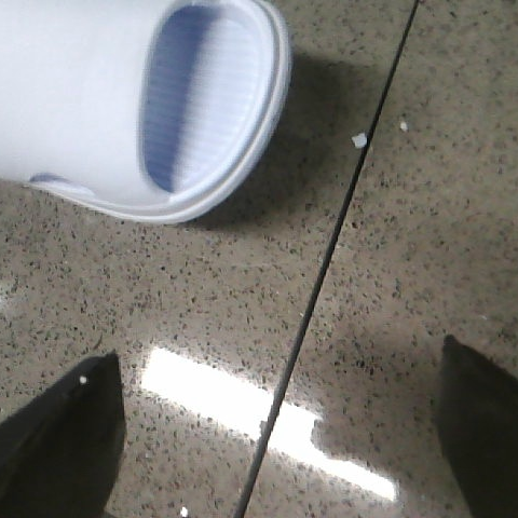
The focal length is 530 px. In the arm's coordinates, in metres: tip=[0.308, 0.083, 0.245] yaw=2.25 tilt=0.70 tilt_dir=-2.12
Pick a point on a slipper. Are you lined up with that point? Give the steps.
Slipper: at (133, 108)
Spot straight below the gripper: (361, 399)
Error right in the image ≈ -0.069 m
Error up in the image ≈ 0.110 m
Image right, in the arm's axes = (cos(yaw), sin(yaw)) = (cos(2.25), sin(2.25)) = (-0.628, 0.778)
Image up, in the arm's axes = (-sin(yaw), cos(yaw)) = (-0.778, -0.628)
Move = error right · image right + error up · image up = -0.069 · (-0.628, 0.778) + 0.110 · (-0.778, -0.628) = (-0.042, -0.123) m
Goal = tip + move = (0.308, 0.083) + (-0.042, -0.123) = (0.266, -0.040) m
Distance to move = √((-0.042)² + (-0.123)²) = 0.130 m
Lined up (within 0.02 m)? 0.130 ≥ 0.02, so no
